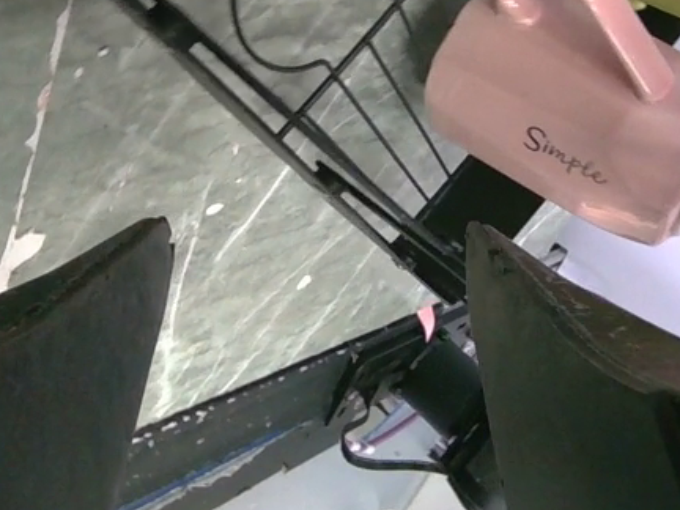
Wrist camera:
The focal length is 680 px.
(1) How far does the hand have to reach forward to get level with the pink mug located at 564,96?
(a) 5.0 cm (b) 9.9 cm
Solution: (b)
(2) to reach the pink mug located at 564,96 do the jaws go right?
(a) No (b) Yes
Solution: (b)
